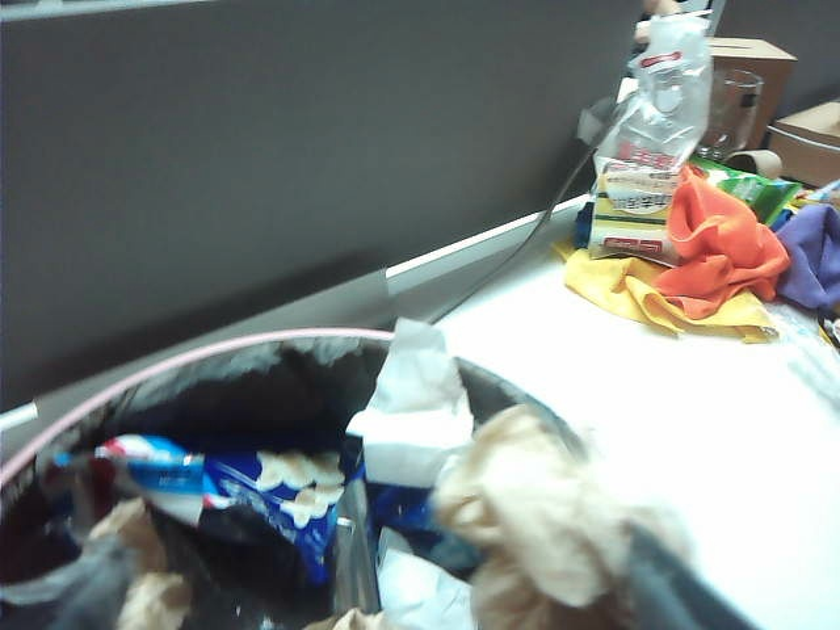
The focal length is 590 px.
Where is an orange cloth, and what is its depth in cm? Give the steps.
Position in the image: (730, 252)
Opposite edges: (683, 309), (746, 206)
Apparent size = sqrt((746 - 683)^2 + (309 - 206)^2) = 121 px
Real size ≈ 15.2 cm
Depth = focal length * real size / apparent size = 590 * 15.2 / 121 = 74.1 cm
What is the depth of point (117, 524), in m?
0.20
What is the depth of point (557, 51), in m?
0.72
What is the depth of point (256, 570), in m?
0.21
